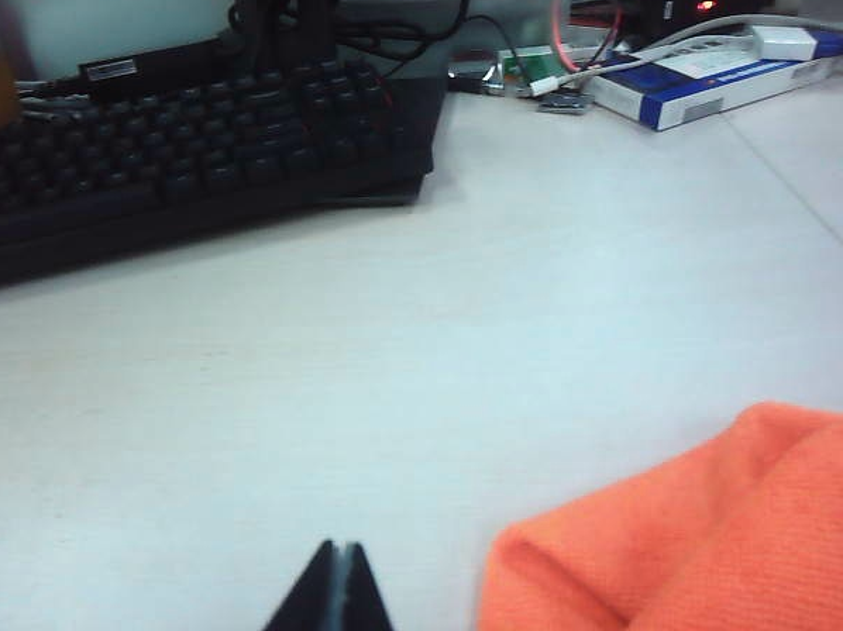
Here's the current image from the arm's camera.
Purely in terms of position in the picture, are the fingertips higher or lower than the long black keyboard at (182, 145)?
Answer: Lower
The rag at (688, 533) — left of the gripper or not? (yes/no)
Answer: No
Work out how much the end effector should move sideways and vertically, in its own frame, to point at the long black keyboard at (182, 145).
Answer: Left: 13.5 cm; down: 3.5 cm
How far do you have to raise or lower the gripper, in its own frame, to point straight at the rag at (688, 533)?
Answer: Down: 8.8 cm
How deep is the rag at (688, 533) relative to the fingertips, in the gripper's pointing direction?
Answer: 8.0 cm
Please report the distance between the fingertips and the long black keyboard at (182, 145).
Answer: 36.4 cm
